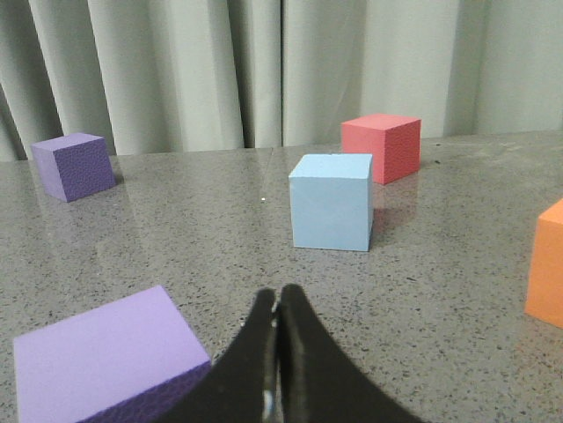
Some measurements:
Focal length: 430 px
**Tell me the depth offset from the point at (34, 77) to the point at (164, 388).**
roughly -506 millimeters

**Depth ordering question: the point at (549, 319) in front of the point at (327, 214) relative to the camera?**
yes

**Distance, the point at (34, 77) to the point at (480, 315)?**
roughly 675 millimeters

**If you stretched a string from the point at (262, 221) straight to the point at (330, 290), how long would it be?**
roughly 127 millimeters

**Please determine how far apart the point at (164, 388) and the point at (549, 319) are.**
roughly 215 millimeters

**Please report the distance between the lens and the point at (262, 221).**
roughly 402 millimeters

